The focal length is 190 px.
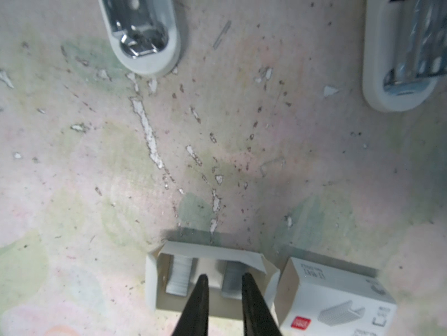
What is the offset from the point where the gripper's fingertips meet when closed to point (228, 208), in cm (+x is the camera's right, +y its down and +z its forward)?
(0.4, -3.3, 0.8)

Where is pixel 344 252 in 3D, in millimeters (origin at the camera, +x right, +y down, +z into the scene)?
(69, 45, 106)

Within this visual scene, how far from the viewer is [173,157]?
9.4 centimetres

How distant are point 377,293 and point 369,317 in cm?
1.2

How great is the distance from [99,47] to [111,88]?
0.052ft

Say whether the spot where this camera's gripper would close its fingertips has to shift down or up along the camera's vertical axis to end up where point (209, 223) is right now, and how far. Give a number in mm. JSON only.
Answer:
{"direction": "up", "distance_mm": 26}

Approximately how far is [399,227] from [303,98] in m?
0.085

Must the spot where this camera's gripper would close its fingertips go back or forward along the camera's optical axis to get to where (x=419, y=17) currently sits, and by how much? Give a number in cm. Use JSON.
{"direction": "back", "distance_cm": 2.1}

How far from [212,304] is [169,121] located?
9.0 cm

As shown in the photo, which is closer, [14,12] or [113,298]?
[14,12]

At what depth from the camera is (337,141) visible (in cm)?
9.4

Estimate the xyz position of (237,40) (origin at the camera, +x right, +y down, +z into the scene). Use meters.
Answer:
(0.006, -0.052, 0.085)

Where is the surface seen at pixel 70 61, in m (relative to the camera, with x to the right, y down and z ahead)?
(-0.068, -0.044, 0.086)

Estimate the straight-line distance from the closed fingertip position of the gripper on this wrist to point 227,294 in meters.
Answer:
0.012

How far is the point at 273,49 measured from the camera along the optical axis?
0.280ft

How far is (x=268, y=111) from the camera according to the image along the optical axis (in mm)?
90

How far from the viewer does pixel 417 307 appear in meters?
0.113

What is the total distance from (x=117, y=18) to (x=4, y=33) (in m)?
0.058

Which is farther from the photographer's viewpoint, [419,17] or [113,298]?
[113,298]

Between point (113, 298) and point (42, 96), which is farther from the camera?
point (113, 298)

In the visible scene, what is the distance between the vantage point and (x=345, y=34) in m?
0.085

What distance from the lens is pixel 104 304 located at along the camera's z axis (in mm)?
112

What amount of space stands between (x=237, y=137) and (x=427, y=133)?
0.093 m

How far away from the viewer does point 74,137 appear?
0.302 feet

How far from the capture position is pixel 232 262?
0.096 meters
